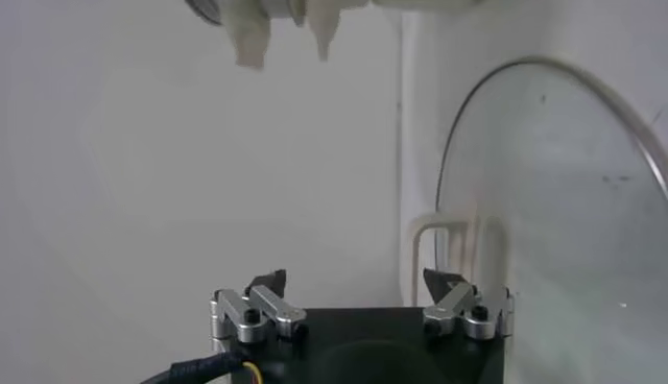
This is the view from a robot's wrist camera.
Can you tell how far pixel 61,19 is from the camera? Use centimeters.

56.2

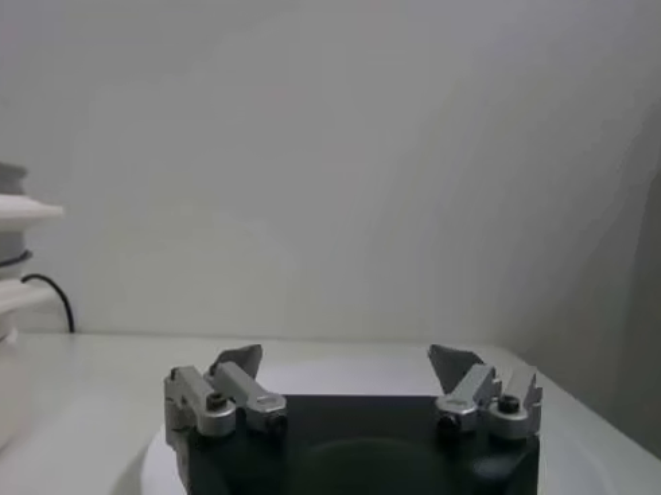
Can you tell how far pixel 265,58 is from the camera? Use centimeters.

61.0

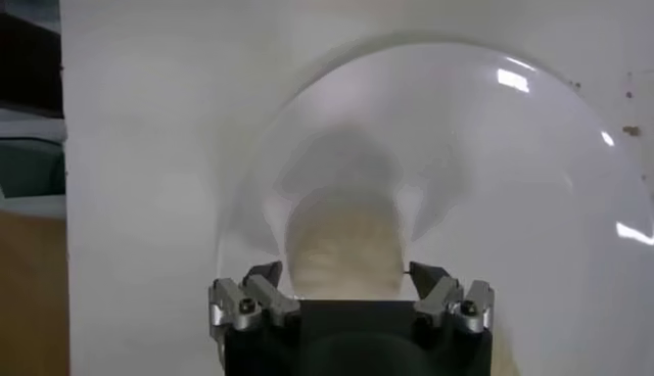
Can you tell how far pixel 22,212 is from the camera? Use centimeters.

75.5

